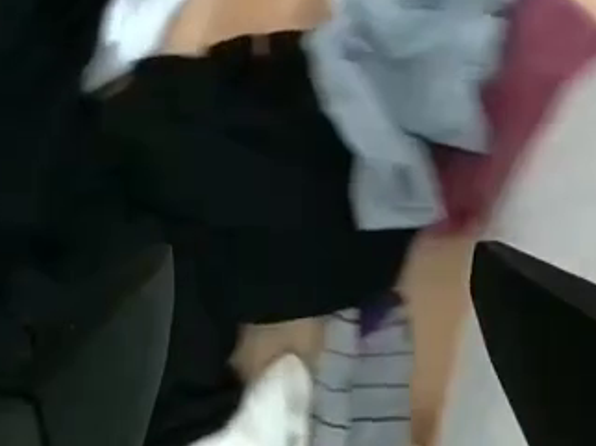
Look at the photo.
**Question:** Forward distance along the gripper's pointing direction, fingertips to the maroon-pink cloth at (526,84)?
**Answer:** 22.5 centimetres

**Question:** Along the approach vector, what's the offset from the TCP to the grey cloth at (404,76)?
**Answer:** 25.0 centimetres

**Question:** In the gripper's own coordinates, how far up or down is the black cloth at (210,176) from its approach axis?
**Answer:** Down: 6.3 centimetres

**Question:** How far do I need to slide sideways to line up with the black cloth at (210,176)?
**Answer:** Left: 5.1 centimetres

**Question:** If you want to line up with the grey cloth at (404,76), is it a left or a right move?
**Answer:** Right

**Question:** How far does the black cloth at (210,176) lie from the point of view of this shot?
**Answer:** 33.8 centimetres

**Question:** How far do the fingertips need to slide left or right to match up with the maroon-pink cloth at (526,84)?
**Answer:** Right: 12.1 centimetres

